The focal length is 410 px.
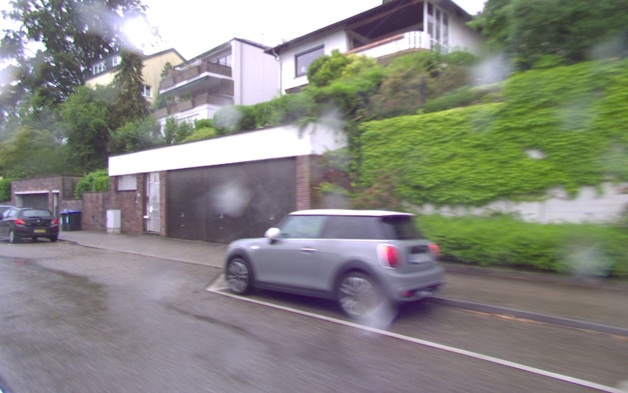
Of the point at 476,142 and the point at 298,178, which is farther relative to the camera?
the point at 298,178

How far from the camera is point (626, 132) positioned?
25.9ft

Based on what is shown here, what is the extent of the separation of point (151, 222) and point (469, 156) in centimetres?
1405

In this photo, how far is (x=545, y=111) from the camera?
893 centimetres

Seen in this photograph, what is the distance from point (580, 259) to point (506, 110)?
4034mm

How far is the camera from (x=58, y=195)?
27.3m

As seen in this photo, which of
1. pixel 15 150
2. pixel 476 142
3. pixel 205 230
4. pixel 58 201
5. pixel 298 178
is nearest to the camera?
pixel 476 142

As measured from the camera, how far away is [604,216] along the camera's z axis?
823 cm

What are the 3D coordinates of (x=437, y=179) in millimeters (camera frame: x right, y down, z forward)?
(3259, -435, 10734)

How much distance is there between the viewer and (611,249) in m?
6.60

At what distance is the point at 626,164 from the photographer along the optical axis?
790cm

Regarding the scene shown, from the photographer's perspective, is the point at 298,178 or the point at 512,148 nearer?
the point at 512,148

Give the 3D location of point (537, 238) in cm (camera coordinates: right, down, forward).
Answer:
(416, 76, 751)

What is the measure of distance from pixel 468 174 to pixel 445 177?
0.61 meters

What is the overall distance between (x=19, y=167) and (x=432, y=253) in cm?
4047

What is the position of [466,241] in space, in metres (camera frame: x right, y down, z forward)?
(3.13, 0.90, 8.37)

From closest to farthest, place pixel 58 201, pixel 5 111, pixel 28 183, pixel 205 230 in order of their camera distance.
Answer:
pixel 205 230 → pixel 58 201 → pixel 28 183 → pixel 5 111

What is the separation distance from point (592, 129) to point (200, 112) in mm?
29352

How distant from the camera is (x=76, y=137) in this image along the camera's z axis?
38.9 m

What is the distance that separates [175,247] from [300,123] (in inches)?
257

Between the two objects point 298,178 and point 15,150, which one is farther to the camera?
point 15,150

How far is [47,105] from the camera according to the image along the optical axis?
5130 cm

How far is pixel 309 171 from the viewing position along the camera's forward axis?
38.4 feet
